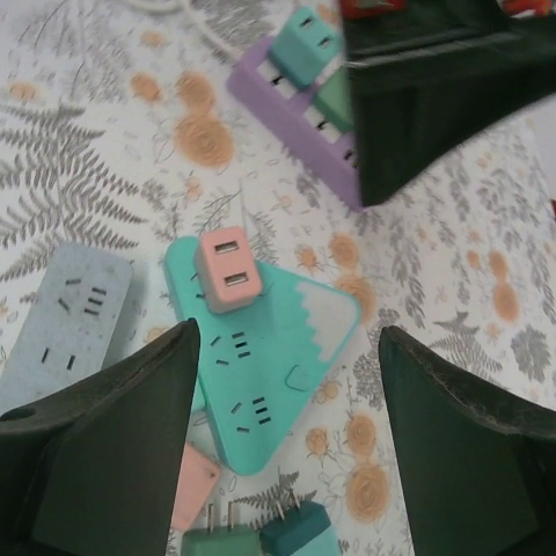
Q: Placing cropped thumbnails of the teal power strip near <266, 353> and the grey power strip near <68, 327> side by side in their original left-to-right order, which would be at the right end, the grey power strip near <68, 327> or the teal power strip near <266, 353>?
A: the teal power strip
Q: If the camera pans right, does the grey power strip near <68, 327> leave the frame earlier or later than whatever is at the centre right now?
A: earlier
